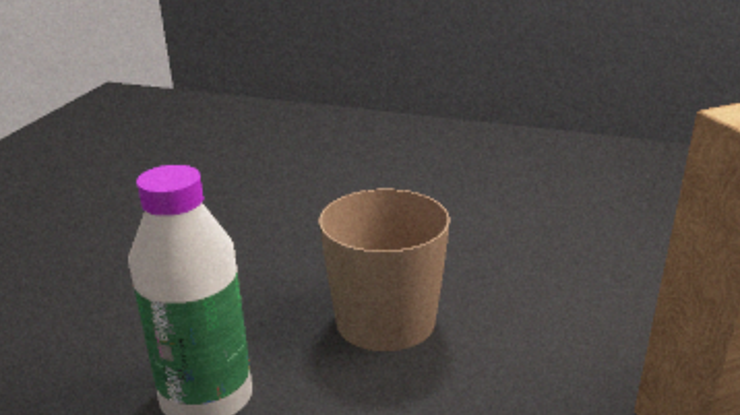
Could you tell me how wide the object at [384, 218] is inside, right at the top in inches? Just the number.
3
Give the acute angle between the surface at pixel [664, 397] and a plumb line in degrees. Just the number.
0
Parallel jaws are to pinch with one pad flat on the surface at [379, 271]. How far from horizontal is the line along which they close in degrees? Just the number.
4
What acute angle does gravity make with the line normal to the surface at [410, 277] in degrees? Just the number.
85
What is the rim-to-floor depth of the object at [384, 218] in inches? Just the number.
3
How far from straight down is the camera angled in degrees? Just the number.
62
